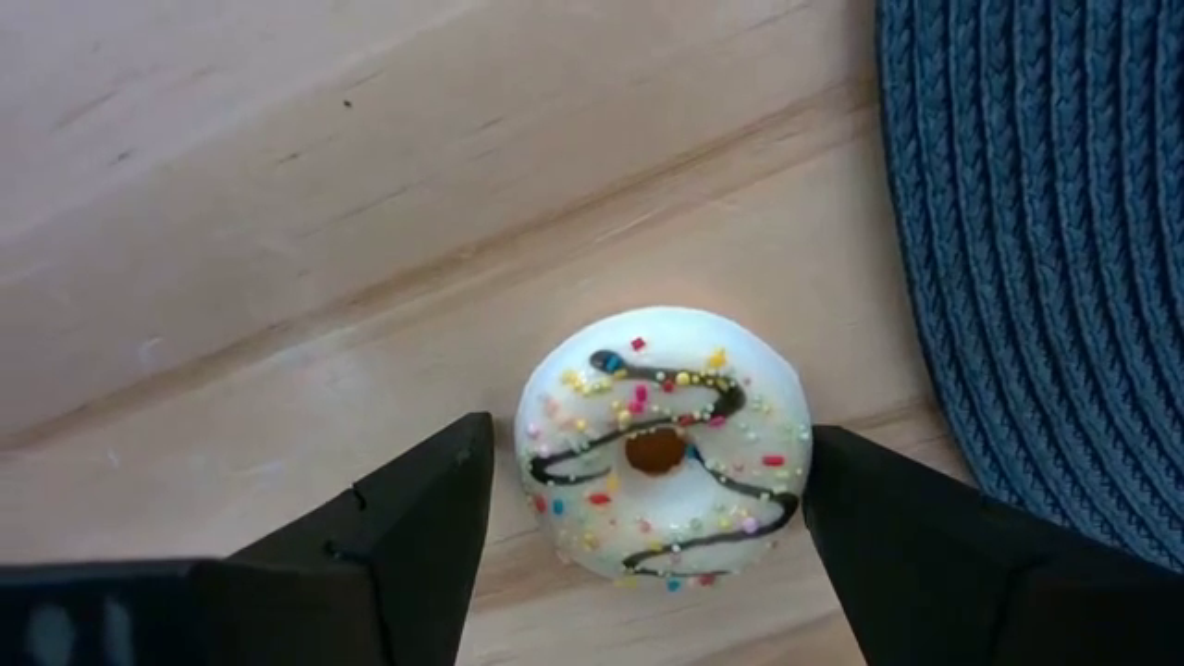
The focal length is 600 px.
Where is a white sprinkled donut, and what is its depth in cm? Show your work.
Pixel: (661, 444)
Endpoints: (523, 471), (808, 426)
Size in the image = sqrt((808 - 523)^2 + (471 - 426)^2) = 289 px
Physical size ≈ 4.4 cm
Depth = focal length * physical size / size in the image = 600 * 4.4 / 289 = 9.1 cm
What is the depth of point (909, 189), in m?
0.09
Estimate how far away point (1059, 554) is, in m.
0.06
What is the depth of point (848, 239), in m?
0.10
